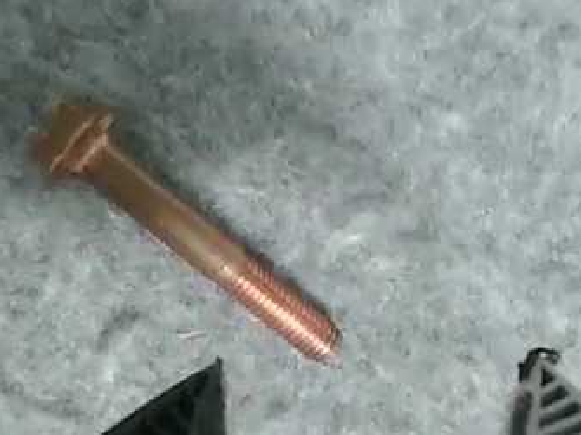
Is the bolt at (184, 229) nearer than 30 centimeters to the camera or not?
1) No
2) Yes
2)
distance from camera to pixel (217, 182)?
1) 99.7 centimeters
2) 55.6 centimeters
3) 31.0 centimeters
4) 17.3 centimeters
4)
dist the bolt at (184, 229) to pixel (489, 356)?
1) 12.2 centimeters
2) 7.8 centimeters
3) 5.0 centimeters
2)
